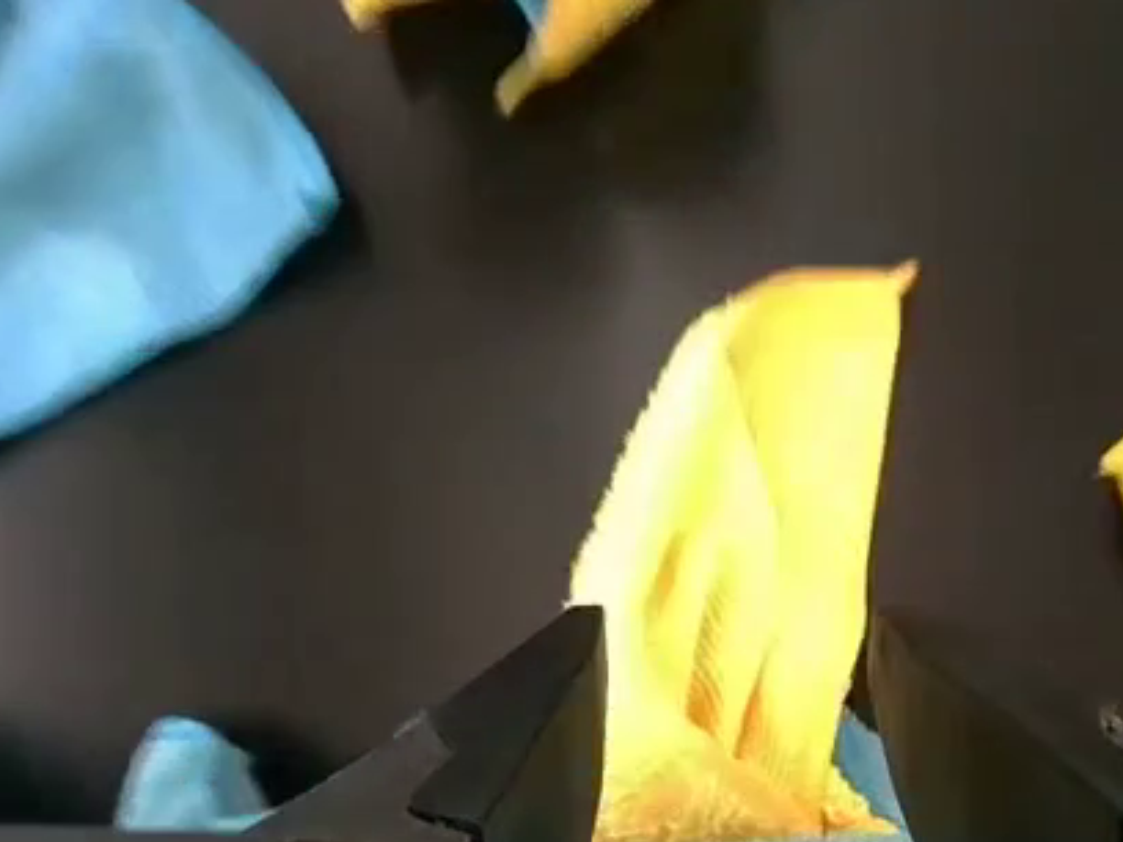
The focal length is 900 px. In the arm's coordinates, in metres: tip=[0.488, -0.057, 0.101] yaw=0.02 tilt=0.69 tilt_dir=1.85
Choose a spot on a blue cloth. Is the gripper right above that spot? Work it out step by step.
Blue cloth: pixel (56, 182)
Spot straight below the gripper: (801, 721)
Error right in the image ≈ -0.204 m
Error up in the image ≈ 0.153 m
Image right, in the arm's axes = (cos(yaw), sin(yaw)) = (cos(0.02), sin(0.02)) = (1.000, 0.020)
Image up, in the arm's axes = (-sin(yaw), cos(yaw)) = (-0.020, 1.000)
Move = error right · image right + error up · image up = -0.204 · (1.000, 0.020) + 0.153 · (-0.020, 1.000) = (-0.207, 0.149) m
Goal = tip + move = (0.488, -0.057) + (-0.207, 0.149) = (0.281, 0.092) m
Distance to move = √((-0.207)² + 0.149²) = 0.255 m
Lined up (within 0.02 m)? 0.255 ≥ 0.02, so no
